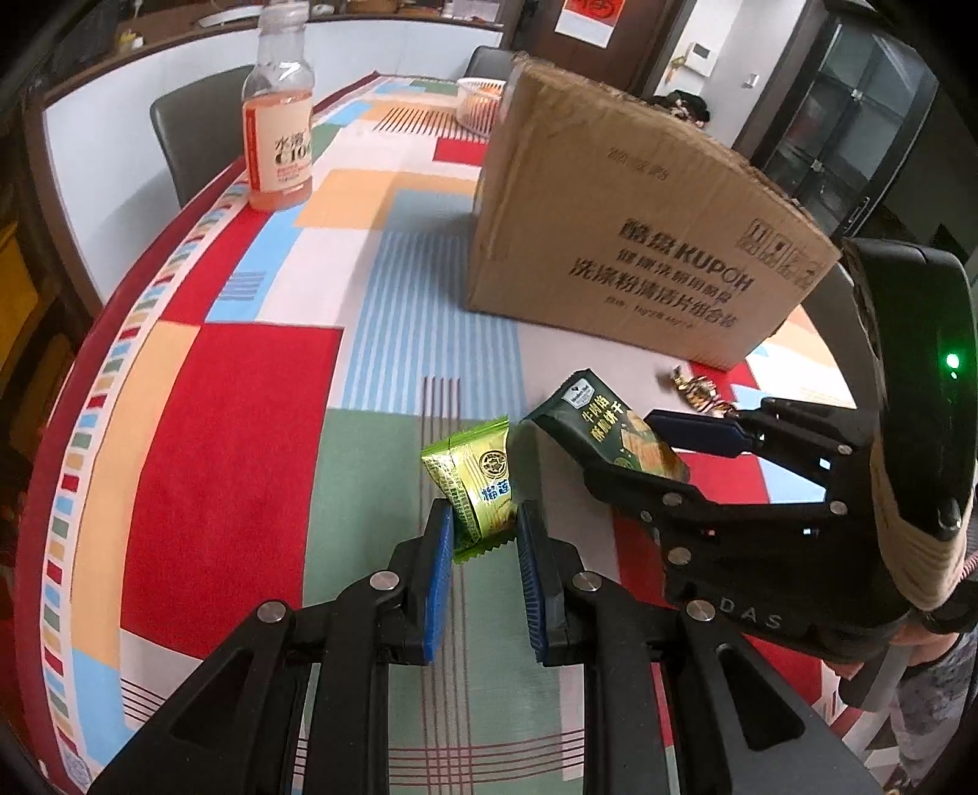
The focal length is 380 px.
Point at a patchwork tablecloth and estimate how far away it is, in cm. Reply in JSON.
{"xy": [245, 398], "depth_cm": 17.1}
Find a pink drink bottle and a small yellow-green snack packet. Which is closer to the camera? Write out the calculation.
Pink drink bottle: pixel (279, 129), depth ≈ 19.8 cm
Small yellow-green snack packet: pixel (480, 484), depth ≈ 11.9 cm
Depths: 11.9 < 19.8
Answer: small yellow-green snack packet
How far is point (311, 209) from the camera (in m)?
0.27
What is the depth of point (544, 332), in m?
0.24
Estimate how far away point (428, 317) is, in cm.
22.7
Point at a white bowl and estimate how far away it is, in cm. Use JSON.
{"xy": [483, 101], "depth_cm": 39.9}
